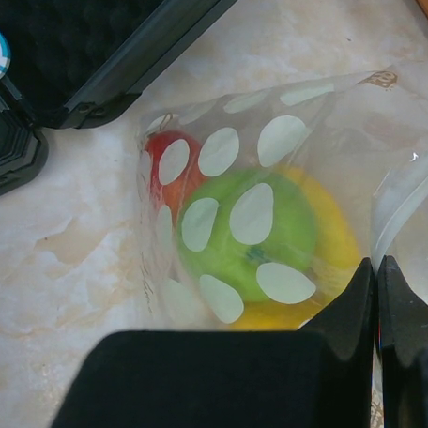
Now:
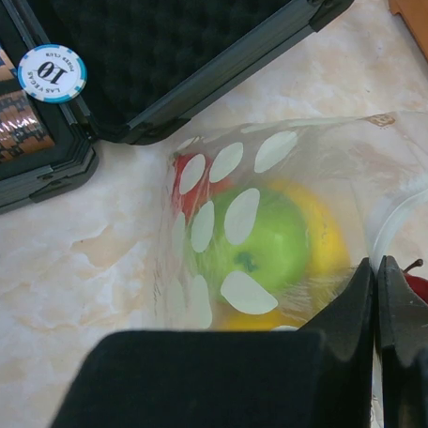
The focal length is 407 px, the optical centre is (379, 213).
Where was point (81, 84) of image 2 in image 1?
[4, 62]
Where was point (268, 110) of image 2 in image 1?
[237, 72]
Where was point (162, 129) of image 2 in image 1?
[110, 107]
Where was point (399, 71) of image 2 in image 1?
[383, 13]
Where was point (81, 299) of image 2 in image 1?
[54, 300]
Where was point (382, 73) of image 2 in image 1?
[364, 17]
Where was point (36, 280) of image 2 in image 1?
[1, 284]
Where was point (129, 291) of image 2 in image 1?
[106, 286]
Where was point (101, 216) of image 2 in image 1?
[64, 209]
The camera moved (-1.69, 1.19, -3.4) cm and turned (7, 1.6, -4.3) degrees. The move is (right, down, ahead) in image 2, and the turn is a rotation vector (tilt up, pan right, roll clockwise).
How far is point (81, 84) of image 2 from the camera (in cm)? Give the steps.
In image 1: (4, 62)
Lens distortion: too large to triangulate
Estimated depth ≈ 27.1 cm
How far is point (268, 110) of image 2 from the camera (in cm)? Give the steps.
In image 1: (237, 72)
Lens distortion: small
With the camera's turn undone = (237, 72) rotated by (-7, -1.6, 4.3) degrees = (238, 114)
Shift in x = 238 - 268 = -30 px
Pixels from centre = 238 - 379 = -141 px
Depth = (focal length * move right - pixels from centre * move ahead) / shift = (407 * (-1.69) - (-141) * (-3.4)) / (-30) = (-687.83 - 479.4) / (-30) = -1167.23 / (-30) = 38.9 cm
